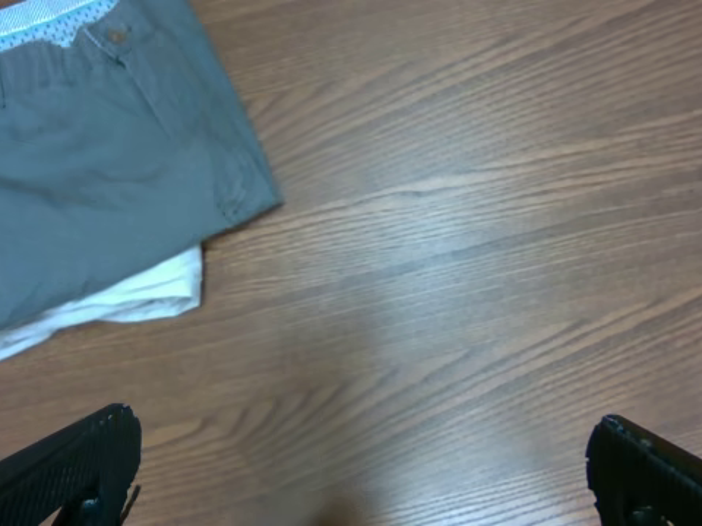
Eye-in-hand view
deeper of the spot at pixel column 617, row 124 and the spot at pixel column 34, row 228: the spot at pixel column 617, row 124
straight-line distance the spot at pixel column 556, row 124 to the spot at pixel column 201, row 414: 43.3 cm
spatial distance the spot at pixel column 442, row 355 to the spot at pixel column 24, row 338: 38.0 cm
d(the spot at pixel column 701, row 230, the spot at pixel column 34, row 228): 58.3 cm
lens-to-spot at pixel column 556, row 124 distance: 45.0 cm
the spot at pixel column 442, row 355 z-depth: 43.6 cm
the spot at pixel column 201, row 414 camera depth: 44.2 cm
